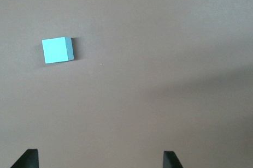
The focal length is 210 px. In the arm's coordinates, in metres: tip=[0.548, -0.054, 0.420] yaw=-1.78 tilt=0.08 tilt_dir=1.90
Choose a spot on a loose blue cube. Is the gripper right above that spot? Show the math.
Loose blue cube: pixel (57, 49)
Where the gripper would land: (121, 84)
Error right in the picture ≈ -0.154 m
Error up in the picture ≈ 0.097 m
Picture right, in the arm's axes = (cos(yaw), sin(yaw)) = (cos(-1.78), sin(-1.78)) = (-0.208, -0.978)
Picture up, in the arm's axes = (-sin(yaw), cos(yaw)) = (0.978, -0.208)
Move = error right × picture right + error up × picture up = -0.154 × (-0.208, -0.978) + 0.097 × (0.978, -0.208) = (0.127, 0.130) m
New position = tip + move = (0.548, -0.054) + (0.127, 0.130) = (0.675, 0.076) m
Distance to move = √(0.127² + 0.130²) = 0.182 m
Lined up (within 0.02 m)? 0.182 ≥ 0.02, so no
